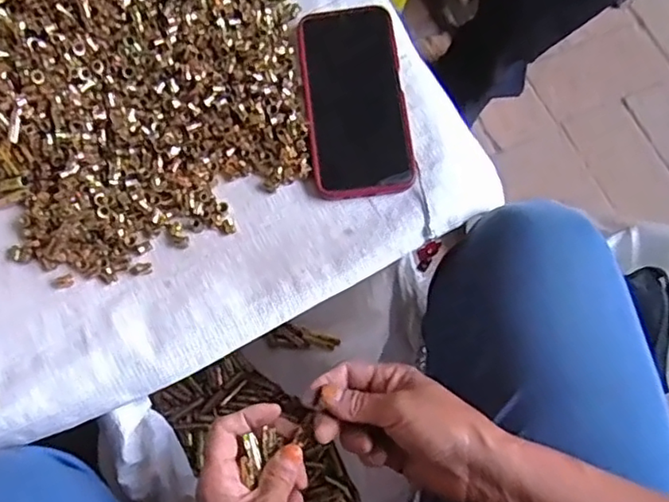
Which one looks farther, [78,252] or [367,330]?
[367,330]

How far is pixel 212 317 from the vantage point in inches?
17.70

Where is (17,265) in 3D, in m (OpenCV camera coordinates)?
(-0.246, 0.011, 0.455)

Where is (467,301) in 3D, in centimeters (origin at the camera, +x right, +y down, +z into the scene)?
(10.0, 3.9, 47.3)

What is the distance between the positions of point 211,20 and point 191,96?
6.9cm

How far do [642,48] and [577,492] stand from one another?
890 mm

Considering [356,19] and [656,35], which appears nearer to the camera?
[356,19]

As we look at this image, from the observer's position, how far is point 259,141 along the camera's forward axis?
1.588 ft

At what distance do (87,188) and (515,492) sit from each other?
369 millimetres

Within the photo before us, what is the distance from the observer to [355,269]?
462 millimetres

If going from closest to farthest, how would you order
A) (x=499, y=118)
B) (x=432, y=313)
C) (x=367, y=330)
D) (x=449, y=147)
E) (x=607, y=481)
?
(x=607, y=481) → (x=432, y=313) → (x=449, y=147) → (x=367, y=330) → (x=499, y=118)

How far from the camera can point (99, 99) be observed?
0.464 metres

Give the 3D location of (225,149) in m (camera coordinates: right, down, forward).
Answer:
(-0.088, -0.082, 0.482)

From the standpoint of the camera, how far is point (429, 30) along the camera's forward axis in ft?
3.380

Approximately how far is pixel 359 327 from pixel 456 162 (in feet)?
0.883

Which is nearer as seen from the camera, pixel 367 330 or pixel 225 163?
pixel 225 163

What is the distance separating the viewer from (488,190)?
1.842 ft

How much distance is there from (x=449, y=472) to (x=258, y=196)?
9.63 inches

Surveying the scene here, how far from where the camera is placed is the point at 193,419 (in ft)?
2.227

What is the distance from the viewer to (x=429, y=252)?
482 millimetres

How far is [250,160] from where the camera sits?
48.5cm

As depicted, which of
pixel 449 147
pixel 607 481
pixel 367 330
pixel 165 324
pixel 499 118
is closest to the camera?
pixel 607 481

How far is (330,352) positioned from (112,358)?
0.335 meters
